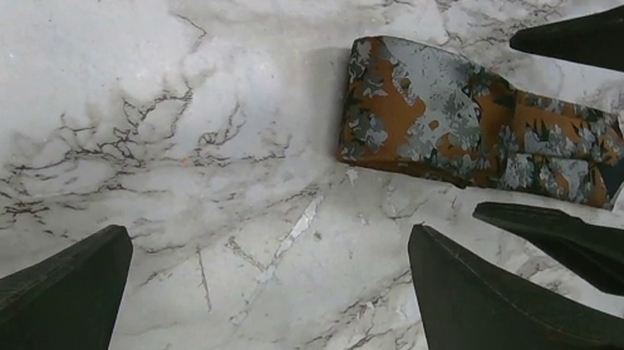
**How distant is the fabric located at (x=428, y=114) from the gripper fingertips?**
4.6 inches.

